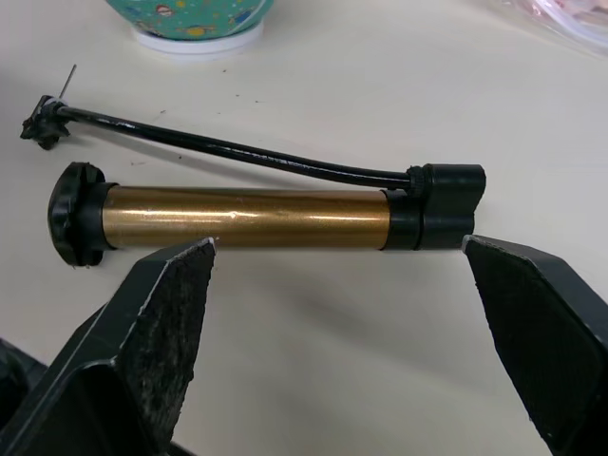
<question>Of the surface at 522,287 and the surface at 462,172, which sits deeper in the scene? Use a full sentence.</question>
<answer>Between the surface at 522,287 and the surface at 462,172, the one lying at greater depth is the surface at 462,172.</answer>
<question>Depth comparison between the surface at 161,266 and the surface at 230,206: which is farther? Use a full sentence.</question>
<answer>Checking the surface at 161,266 against the surface at 230,206, the farther from the camera turns out to be the surface at 230,206.</answer>
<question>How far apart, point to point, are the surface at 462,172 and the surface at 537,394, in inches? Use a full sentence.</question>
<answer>The distance of the surface at 462,172 from the surface at 537,394 is about 4.0 inches.</answer>
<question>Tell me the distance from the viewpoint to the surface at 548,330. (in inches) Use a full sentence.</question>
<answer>The distance between the lens and the surface at 548,330 is 2.6 inches.</answer>
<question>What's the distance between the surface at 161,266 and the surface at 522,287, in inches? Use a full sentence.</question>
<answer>The Euclidean distance from the surface at 161,266 to the surface at 522,287 measures 2.9 inches.</answer>
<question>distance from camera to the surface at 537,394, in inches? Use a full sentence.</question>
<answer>The distance between the lens and the surface at 537,394 is 2.8 inches.</answer>
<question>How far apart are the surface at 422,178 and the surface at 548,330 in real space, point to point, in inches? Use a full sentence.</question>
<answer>Between the surface at 422,178 and the surface at 548,330, the distance is 3.9 inches.</answer>
